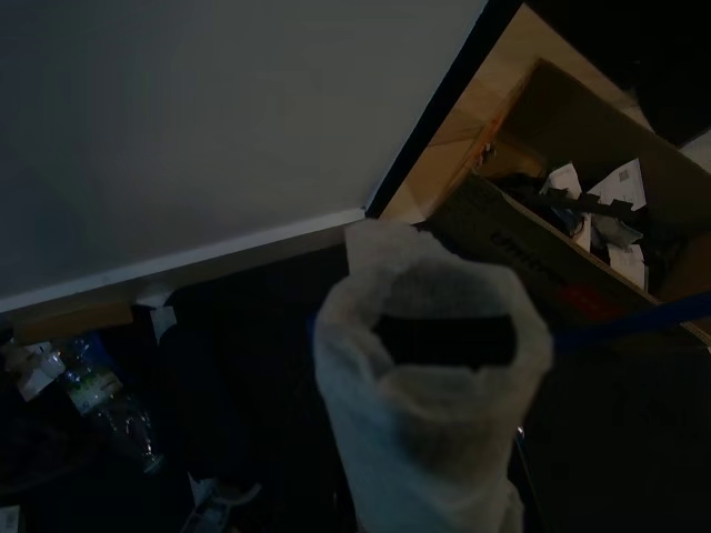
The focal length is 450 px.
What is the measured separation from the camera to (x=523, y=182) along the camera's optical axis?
0.763 m

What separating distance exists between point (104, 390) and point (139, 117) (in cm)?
34.1

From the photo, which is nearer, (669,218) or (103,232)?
(103,232)

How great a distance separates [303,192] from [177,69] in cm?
24.5

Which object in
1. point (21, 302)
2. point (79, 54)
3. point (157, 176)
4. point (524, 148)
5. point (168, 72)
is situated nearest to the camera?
point (79, 54)

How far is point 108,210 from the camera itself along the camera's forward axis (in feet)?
1.318

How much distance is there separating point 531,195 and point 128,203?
59.1cm

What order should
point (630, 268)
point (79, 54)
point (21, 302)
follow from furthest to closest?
point (630, 268) → point (21, 302) → point (79, 54)

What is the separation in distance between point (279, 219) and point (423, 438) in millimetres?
477

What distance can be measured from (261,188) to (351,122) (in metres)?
0.119

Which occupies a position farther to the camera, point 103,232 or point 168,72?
point 103,232

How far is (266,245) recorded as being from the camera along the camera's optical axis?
0.594 metres

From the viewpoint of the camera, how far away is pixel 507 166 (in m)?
0.817

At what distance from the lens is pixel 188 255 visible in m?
0.551

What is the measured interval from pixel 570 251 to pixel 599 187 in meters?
0.199

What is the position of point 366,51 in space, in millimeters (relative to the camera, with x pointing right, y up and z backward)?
(5, 158, -333)

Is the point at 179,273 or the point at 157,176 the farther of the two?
the point at 179,273

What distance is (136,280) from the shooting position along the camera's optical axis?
1.769ft

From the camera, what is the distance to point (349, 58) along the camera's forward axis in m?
0.333

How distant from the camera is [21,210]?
1.172 feet

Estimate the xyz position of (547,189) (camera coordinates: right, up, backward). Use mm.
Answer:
(318, 131, -772)

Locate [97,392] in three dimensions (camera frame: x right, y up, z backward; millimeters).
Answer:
(-292, -141, -503)

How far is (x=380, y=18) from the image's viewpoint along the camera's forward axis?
1.006 ft
